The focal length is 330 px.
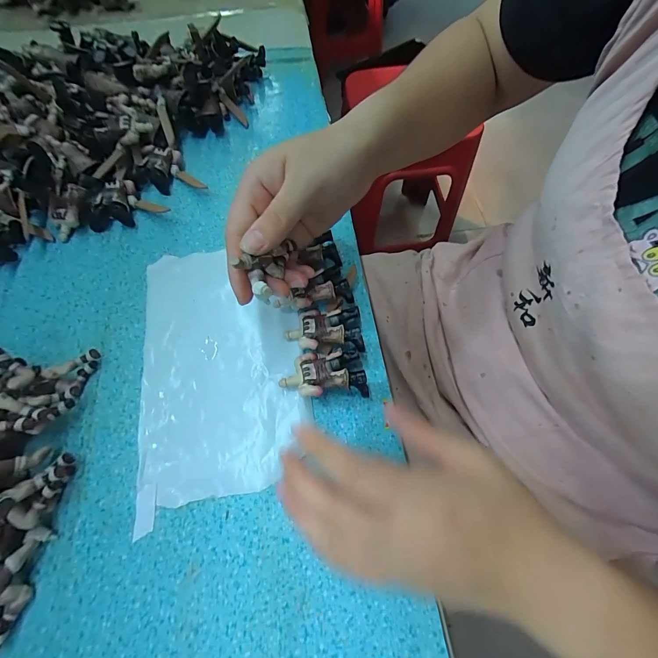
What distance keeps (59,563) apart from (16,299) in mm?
201

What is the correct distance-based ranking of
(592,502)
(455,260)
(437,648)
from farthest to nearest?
(455,260), (592,502), (437,648)

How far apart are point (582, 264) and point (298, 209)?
0.574 feet

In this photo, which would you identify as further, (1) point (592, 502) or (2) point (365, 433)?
(1) point (592, 502)

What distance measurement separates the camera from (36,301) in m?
0.269

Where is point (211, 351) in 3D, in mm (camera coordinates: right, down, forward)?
(-90, 17, 255)

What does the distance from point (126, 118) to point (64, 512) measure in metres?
0.319

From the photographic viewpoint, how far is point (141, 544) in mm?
202

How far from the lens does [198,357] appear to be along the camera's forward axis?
0.253 m

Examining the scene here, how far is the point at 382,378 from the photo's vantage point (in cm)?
25.1

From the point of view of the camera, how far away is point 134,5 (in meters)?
0.431

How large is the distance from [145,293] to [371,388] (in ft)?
0.658

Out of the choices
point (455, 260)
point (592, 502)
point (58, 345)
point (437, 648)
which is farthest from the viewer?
point (455, 260)

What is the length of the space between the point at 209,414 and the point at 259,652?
0.445ft

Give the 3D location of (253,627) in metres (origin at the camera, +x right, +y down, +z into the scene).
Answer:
(-0.042, 0.167, 0.186)

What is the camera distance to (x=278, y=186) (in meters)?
0.204

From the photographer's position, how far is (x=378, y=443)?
23.1cm

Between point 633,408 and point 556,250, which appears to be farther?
point 556,250

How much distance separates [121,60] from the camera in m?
0.319

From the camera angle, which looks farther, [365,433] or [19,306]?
[19,306]

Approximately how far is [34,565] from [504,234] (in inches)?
19.73

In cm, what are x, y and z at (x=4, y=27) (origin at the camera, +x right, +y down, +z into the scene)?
(-40.4, -37.6, 41.4)

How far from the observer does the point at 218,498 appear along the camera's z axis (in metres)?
0.213
